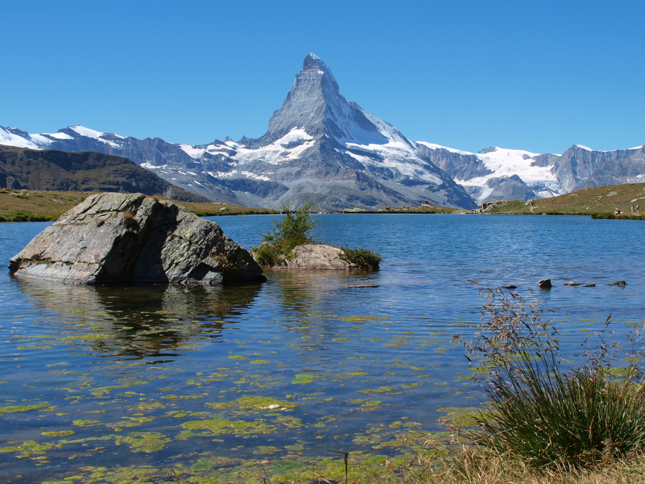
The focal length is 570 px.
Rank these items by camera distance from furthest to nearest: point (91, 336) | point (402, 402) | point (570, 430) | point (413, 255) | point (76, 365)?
point (413, 255)
point (91, 336)
point (76, 365)
point (402, 402)
point (570, 430)

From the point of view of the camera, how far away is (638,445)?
6.29 m

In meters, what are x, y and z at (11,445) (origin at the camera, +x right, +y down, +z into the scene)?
(-4.71, 3.08, 8.81)

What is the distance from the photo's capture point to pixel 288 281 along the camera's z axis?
107ft

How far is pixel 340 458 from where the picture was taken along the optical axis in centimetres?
823

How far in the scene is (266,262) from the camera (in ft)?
136

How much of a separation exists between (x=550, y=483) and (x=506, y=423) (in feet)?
4.65

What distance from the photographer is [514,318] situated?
7208mm

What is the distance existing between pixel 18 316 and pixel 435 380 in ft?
51.5

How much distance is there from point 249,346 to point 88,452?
25.4 feet

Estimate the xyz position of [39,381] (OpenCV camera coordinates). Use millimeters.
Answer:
(-6067, 3000, 12437)

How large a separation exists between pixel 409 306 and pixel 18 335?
45.7 feet

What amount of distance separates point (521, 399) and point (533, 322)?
3.52 ft

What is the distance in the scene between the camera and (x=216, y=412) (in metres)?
10.2

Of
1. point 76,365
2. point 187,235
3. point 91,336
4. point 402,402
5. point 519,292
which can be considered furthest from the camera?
point 187,235

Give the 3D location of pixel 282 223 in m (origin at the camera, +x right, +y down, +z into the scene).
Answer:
(-3.13, -1.40, 44.65)

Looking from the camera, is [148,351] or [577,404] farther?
[148,351]

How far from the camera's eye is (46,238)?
3391cm

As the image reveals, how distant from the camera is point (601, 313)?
2047cm

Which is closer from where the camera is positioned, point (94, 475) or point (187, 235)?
point (94, 475)

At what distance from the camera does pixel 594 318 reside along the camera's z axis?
19.4m

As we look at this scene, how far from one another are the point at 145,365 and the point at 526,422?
32.0 feet
